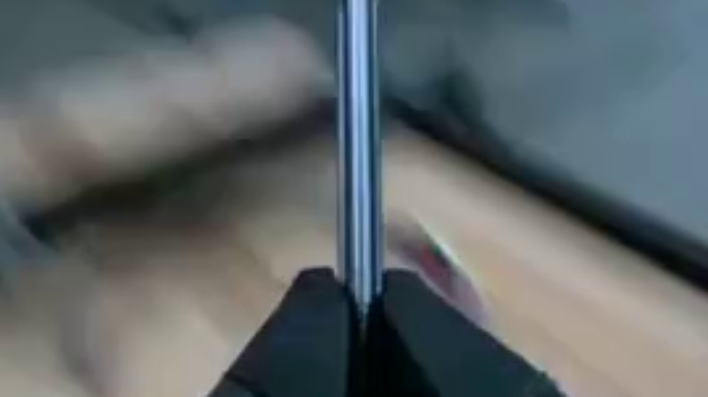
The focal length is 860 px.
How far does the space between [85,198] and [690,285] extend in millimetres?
338

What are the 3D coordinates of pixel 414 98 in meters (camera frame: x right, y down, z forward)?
(0.042, -0.073, 0.619)

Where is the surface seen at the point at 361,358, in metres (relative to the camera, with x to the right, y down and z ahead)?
(0.001, 0.017, 0.092)

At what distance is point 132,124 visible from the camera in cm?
55.2

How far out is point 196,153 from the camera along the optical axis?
528mm

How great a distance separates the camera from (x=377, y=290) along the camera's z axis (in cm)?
9.8

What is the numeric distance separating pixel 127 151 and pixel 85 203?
0.057m

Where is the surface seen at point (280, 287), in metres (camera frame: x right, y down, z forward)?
(-0.040, 0.047, 0.452)

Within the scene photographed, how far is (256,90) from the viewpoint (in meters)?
0.601

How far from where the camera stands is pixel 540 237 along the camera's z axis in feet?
1.657

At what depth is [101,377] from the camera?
15.32 inches

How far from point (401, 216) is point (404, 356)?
424mm

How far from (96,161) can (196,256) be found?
0.100 meters

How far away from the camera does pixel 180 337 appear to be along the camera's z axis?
41.6cm

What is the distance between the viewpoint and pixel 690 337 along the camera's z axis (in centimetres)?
44.5

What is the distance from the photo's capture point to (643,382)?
1.366 feet
